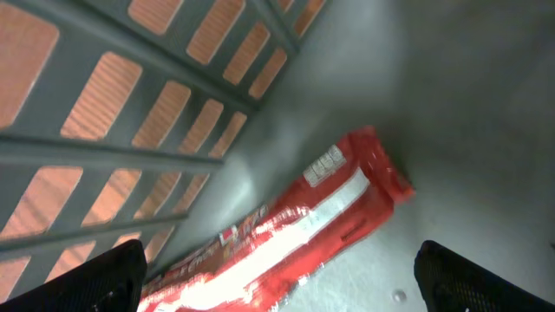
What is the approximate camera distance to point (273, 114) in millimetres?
155

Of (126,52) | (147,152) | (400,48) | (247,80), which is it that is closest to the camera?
(126,52)

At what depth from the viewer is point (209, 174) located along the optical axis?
5.86 inches

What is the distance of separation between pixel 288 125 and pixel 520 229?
12.2 cm

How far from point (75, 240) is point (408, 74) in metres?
0.162

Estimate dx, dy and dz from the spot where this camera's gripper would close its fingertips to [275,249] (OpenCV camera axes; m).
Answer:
(-0.001, 0.007, 0.028)

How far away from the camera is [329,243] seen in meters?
0.124

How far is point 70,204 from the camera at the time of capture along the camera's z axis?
3.47 inches

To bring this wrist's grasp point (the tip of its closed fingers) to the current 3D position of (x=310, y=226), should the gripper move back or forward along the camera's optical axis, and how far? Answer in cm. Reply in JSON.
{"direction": "forward", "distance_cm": 2.7}

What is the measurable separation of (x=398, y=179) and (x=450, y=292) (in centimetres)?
6.2

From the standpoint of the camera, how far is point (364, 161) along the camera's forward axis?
12.2 cm

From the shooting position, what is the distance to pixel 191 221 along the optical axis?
0.162 m

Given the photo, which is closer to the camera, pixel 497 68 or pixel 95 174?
pixel 95 174

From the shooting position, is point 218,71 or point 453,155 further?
point 453,155

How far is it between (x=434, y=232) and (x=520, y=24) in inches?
4.20

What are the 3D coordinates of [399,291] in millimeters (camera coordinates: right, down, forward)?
(62, 69, 143)

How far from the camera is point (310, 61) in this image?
15.0 centimetres

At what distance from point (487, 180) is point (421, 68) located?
6.3 centimetres

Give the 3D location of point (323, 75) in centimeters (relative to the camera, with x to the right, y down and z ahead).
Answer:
(2.4, -4.4, 15.3)

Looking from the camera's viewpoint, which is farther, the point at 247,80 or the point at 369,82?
the point at 369,82

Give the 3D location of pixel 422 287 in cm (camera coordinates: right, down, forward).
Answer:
(4.7, 4.3, 9.1)

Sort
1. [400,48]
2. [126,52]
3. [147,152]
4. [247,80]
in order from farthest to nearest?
[400,48]
[247,80]
[147,152]
[126,52]

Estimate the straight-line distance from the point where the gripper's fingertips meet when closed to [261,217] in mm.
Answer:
39

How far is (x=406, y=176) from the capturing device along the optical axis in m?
0.143

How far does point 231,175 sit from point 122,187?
65mm

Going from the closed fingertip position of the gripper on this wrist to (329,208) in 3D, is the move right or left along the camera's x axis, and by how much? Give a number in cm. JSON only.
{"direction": "right", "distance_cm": 2.3}

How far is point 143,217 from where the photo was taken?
0.126 metres
